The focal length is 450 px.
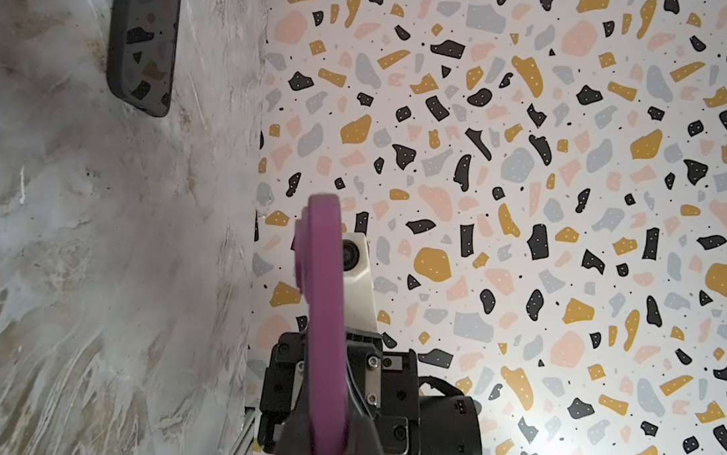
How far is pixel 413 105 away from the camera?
76.7 centimetres

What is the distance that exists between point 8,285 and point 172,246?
18.4 centimetres

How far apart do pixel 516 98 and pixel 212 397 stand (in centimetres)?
63.3

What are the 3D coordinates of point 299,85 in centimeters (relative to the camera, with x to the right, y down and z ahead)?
(-11.6, -23.2, 75.9)

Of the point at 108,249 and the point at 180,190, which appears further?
the point at 180,190

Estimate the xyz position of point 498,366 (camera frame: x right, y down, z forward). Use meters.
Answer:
(0.222, 0.214, 0.786)

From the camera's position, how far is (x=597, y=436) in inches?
31.32

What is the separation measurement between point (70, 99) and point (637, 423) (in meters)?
0.91

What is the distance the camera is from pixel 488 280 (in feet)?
2.56

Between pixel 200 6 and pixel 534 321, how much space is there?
674 millimetres

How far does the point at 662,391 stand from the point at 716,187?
1.087 feet

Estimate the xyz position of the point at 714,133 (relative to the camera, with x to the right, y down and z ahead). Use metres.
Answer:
(0.587, -0.152, 0.790)

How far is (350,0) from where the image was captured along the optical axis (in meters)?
0.76

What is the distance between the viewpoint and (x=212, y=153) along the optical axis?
18.86 inches

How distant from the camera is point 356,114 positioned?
0.77m

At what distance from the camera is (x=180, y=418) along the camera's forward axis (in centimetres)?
43.5

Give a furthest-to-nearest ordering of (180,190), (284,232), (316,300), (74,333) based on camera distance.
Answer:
(284,232), (180,190), (74,333), (316,300)

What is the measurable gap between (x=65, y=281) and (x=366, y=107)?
589 mm

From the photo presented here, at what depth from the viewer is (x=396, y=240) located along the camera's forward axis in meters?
0.77

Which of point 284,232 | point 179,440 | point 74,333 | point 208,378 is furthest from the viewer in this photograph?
point 284,232

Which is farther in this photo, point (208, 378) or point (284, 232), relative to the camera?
point (284, 232)

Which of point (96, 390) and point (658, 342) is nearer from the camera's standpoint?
point (96, 390)

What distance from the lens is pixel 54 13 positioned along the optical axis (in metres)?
0.22
